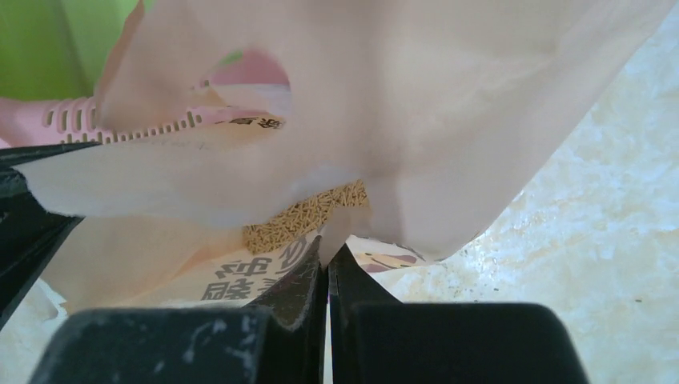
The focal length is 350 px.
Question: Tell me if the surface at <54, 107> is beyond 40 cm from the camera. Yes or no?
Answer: no

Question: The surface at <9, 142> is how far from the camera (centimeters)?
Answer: Maybe 25.9 cm.

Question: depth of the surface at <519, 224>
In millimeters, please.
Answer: It's roughly 337 mm from the lens.

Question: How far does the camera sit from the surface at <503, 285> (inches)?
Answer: I'd say 13.8 in.

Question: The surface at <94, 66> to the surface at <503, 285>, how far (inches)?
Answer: I get 18.6 in.

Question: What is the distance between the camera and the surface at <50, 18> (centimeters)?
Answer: The depth is 33.9 cm.

